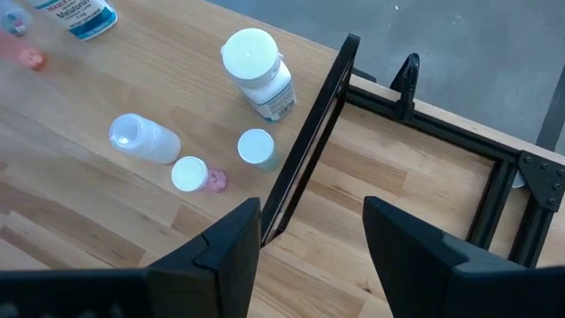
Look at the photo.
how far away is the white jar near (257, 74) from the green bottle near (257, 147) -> ~51mm
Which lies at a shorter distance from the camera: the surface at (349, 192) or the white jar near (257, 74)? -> the white jar near (257, 74)
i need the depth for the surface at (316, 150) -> ~420mm
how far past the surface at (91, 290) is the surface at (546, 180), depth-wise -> ~319mm
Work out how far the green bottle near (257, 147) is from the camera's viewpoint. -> ~212mm
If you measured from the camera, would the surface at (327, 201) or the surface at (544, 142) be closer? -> the surface at (327, 201)
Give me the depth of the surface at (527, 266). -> ~355mm
